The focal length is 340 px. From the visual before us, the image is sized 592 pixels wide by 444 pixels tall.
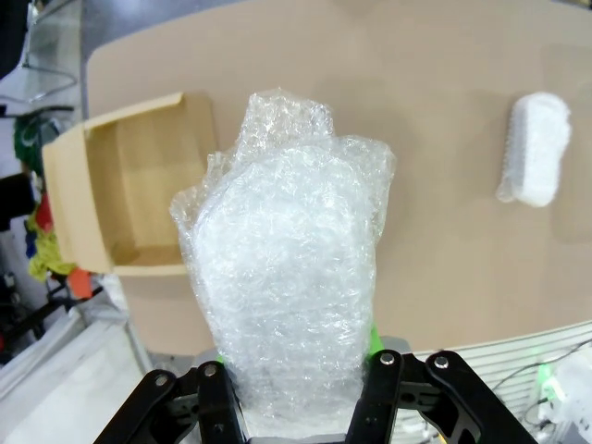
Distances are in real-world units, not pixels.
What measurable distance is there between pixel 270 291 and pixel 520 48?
54.1 cm

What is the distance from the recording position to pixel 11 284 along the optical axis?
5.769ft

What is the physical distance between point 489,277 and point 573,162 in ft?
0.804

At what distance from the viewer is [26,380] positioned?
109.0 centimetres

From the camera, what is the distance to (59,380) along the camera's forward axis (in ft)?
3.720

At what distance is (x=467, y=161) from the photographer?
0.445m

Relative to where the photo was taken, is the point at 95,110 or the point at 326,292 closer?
the point at 326,292

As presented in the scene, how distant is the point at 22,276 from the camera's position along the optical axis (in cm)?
175.6

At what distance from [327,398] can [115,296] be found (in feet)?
5.892

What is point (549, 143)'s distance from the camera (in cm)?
34.5

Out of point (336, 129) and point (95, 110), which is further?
point (95, 110)

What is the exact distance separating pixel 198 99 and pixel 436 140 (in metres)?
0.341

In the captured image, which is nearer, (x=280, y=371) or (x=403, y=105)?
(x=280, y=371)

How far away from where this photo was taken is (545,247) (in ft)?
1.500

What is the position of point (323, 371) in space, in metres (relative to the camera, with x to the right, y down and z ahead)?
(0.008, 0.048, 0.105)

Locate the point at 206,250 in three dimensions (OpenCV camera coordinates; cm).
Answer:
(-2.6, 0.7, 9.4)

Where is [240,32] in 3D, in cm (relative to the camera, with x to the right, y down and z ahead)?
(-8.7, -29.0, 43.8)

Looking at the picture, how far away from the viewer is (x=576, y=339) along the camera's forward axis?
623mm

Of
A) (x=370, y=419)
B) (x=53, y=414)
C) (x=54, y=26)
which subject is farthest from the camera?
(x=54, y=26)

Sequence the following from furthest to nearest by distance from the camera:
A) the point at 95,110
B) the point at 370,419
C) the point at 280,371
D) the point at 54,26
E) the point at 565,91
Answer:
the point at 54,26 → the point at 95,110 → the point at 565,91 → the point at 280,371 → the point at 370,419

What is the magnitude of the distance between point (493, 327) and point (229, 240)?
1.890 ft

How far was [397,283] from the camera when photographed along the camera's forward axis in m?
0.507

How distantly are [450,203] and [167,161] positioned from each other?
1.442 ft
